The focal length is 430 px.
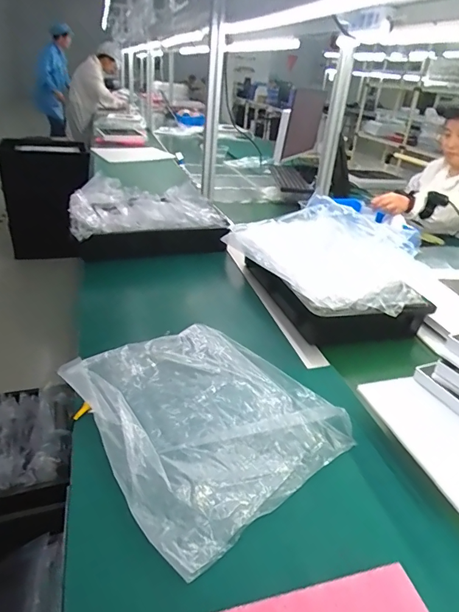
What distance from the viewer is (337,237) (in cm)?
110.7

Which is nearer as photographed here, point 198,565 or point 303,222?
point 198,565

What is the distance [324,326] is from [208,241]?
0.48 m

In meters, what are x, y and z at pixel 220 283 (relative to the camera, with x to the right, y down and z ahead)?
(-0.026, -0.063, 1.174)

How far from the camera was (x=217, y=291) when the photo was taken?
116.9cm

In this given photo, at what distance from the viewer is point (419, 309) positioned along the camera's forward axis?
2.793 feet

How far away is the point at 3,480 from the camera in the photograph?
1086 mm

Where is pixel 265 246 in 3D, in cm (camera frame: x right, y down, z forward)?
(9.0, -15.0, 107.9)

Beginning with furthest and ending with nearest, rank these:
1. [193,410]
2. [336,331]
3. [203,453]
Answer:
[336,331] → [193,410] → [203,453]

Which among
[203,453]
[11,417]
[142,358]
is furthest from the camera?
[11,417]

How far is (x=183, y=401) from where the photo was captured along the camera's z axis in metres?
0.65

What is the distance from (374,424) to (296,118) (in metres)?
1.49

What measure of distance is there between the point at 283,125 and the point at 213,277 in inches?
37.05

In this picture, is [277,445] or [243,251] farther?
[243,251]

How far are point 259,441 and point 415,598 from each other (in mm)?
246

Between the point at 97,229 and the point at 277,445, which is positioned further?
the point at 97,229

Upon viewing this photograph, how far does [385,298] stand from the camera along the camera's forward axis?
0.83m

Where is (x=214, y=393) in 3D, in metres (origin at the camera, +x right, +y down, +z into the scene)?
(-0.023, 0.137, 0.666)

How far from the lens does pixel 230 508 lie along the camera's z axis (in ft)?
1.63

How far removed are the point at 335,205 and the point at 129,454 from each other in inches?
30.75

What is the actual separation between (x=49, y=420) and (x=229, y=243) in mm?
752

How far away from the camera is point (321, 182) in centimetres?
155.3

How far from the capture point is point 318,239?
1.11 meters
